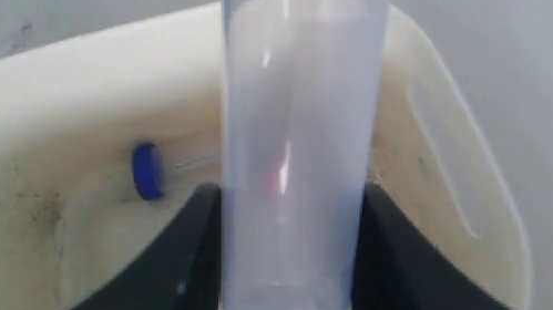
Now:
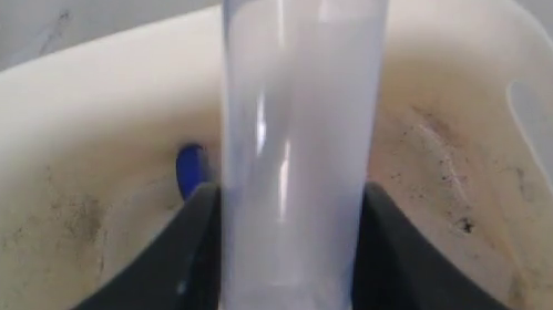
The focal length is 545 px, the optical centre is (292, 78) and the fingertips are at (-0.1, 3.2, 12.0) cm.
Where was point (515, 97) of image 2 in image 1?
[413, 95]
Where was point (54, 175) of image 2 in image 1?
[22, 166]
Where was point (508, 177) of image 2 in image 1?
[413, 166]
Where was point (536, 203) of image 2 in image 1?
[433, 184]
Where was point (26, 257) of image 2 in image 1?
out of view
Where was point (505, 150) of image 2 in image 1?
[410, 142]
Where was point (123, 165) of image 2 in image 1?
[83, 161]
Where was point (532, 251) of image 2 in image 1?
[433, 228]
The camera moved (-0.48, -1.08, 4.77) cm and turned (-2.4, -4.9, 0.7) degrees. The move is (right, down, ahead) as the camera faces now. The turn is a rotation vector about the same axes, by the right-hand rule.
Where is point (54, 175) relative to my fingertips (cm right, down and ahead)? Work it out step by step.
Match in image 1: (22, 166)
Lens distortion: small
With the camera's turn undone = (22, 166) rotated by (2.4, 4.9, -0.7) degrees = (80, 143)
Disparity in y = 143 − 175 = -32 px
Pixels from centre = 143 − 78 = 65 px
Depth = (focal length × move down − pixels from centre × move ahead) / disparity = (545 × (-1.08) − 65 × 4.77) / (-32) = (-588.6 − 310.05) / (-32) = -898.65 / (-32) = 28.1 cm
Right of the camera ≈ -12.1 cm
Down from the camera ≈ 5.0 cm
From the fingertips = (right, down, depth) − fingertips = (-12.1, 5.0, 28.1) − (-0.1, 3.2, 12.0) = (-12.0, 1.8, 16.1) cm
Would the fingertips close on that exact spot? no
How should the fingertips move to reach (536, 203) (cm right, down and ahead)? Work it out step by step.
Match in image 1: (433, 184)
Lens distortion: small
With the camera's turn undone = (433, 184) rotated by (2.4, 4.9, -0.7) degrees = (484, 161)
Disparity in x = 484 − 536 = -52 px
Pixels from centre = 484 − 292 = 192 px
Depth = (focal length × move right − pixels from centre × move ahead) / disparity = (545 × (-0.48) − 192 × 4.77) / (-52) = (-261.6 − 915.84) / (-52) = -1177.44 / (-52) = 22.6 cm
Right of the camera = (x − centre x) × depth / focal length = (536 − 292) × 22.6 / 545 = 10.1 cm
Down from the camera = (y − centre y) × depth / focal length = (203 − 78) × 22.6 / 545 = 5.2 cm
From the fingertips = (right, down, depth) − fingertips = (10.1, 5.2, 22.6) − (-0.1, 3.2, 12.0) = (10.2, 2.0, 10.6) cm
Would the fingertips close on that exact spot? no
